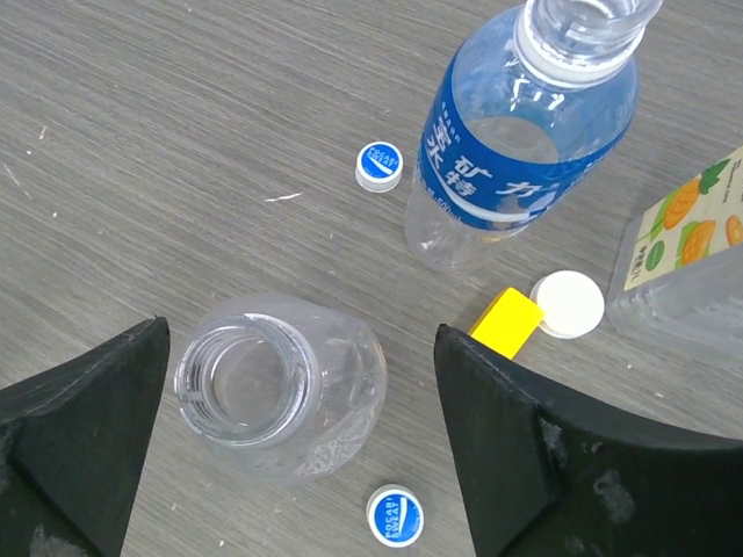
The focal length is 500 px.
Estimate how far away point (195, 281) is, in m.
0.33
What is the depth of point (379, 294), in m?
0.32
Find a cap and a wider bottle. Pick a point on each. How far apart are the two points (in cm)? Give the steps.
Cap: pixel (396, 516), depth ~ 26.8 cm
Wider bottle: pixel (535, 98), depth ~ 14.7 cm
Difference in the image plane ~ 18.2 cm
Depth difference = 26.8 - 14.7 = 12.1 cm
Straight-line distance = sqrt(difference in the image plane**2 + depth difference**2) = sqrt(18.2**2 + 12.1**2) = 21.9 cm
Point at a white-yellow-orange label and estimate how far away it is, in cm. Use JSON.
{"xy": [734, 202], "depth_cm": 20.9}
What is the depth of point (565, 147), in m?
0.16
